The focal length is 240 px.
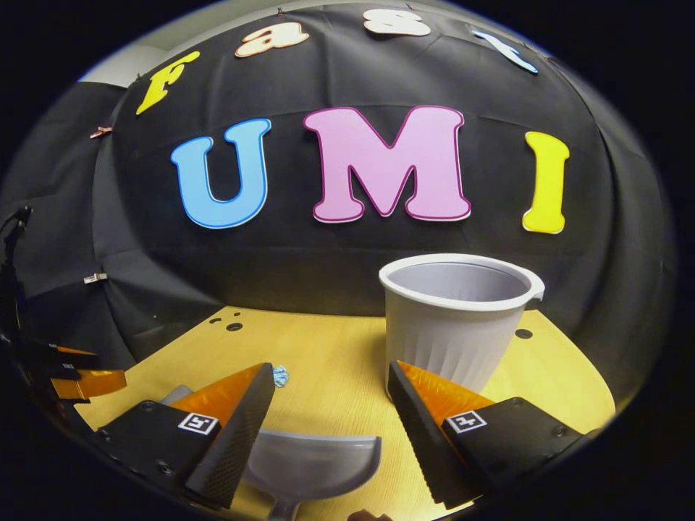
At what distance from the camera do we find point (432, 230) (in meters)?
0.53

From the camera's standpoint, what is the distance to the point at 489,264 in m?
0.34

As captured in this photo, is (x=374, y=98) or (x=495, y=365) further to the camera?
(x=374, y=98)

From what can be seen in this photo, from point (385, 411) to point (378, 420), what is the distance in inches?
0.97

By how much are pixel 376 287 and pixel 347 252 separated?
0.430 feet

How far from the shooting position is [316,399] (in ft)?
1.12

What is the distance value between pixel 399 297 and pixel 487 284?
203 mm

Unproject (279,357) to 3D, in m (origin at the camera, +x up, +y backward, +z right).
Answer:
(-0.258, -0.482, -0.155)

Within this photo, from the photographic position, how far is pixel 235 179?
0.54 m

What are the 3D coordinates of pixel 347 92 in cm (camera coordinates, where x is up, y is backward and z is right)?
(47.3, -43.2, 1.3)

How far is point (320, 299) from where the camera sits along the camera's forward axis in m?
0.67

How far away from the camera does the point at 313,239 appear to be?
59.1 cm

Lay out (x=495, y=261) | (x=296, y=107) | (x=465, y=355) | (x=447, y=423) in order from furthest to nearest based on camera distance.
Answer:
(x=296, y=107), (x=495, y=261), (x=465, y=355), (x=447, y=423)

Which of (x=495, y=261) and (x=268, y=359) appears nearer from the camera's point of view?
(x=495, y=261)

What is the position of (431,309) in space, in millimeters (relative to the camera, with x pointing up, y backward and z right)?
(-56, -224, 88)

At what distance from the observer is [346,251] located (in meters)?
0.59

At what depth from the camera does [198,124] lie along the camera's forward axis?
47.8 cm

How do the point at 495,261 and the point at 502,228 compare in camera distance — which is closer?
the point at 495,261

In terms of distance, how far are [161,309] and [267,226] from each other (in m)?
0.62

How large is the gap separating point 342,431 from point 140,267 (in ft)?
3.02

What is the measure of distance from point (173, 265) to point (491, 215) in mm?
1034

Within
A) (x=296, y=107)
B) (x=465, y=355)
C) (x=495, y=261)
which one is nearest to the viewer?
(x=465, y=355)

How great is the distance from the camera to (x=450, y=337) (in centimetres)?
22.1
